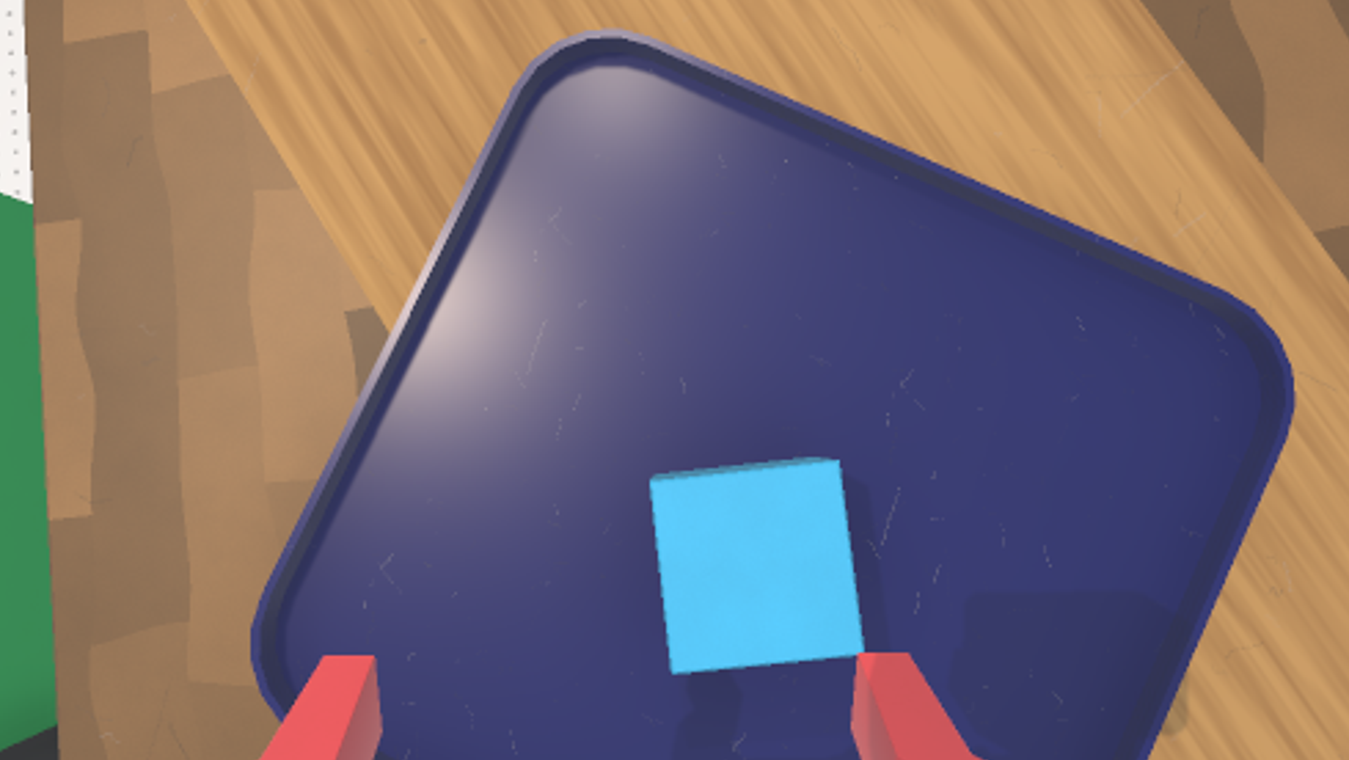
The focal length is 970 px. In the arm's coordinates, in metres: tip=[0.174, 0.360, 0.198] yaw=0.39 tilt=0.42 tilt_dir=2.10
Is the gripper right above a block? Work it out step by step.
Block: pixel (755, 565)
Going straight down, the gripper lands at: (648, 556)
Gap right in the picture ~ 0.028 m
Gap up in the picture ~ 0.003 m
Picture right, in the arm's axes = (cos(yaw), sin(yaw)) = (cos(0.39), sin(0.39)) = (0.925, 0.380)
Picture up, in the arm's axes = (-sin(yaw), cos(yaw)) = (-0.380, 0.925)
Move = gap right * picture right + gap up * picture up = 0.028 * (0.925, 0.380) + 0.003 * (-0.380, 0.925) = (0.025, 0.013) m
Goal = tip + move = (0.174, 0.360) + (0.025, 0.013) = (0.199, 0.373) m
Distance to move = sqrt(0.025**2 + 0.013**2) = 0.028 m
Lined up (within 0.02 m)? 0.028 >= 0.02, so no
